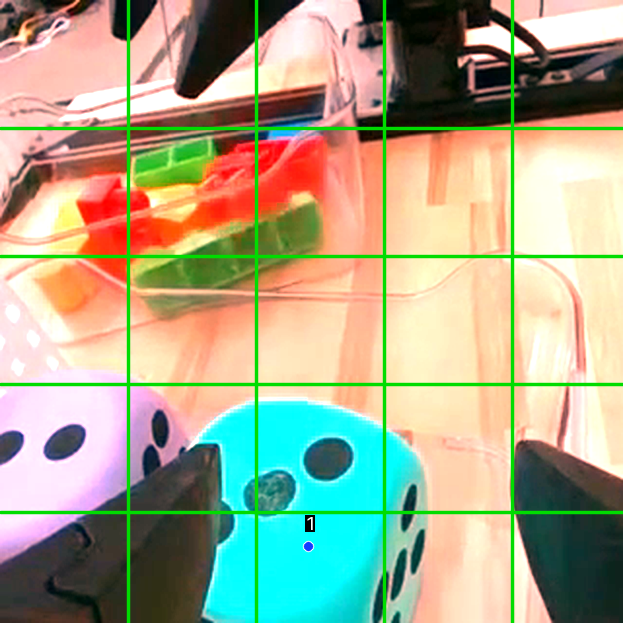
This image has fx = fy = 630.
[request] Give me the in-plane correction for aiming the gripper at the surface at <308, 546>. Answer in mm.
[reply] 12mm to the left, 64mm down
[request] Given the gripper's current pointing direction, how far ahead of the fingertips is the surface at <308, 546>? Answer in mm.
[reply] approximately 63mm
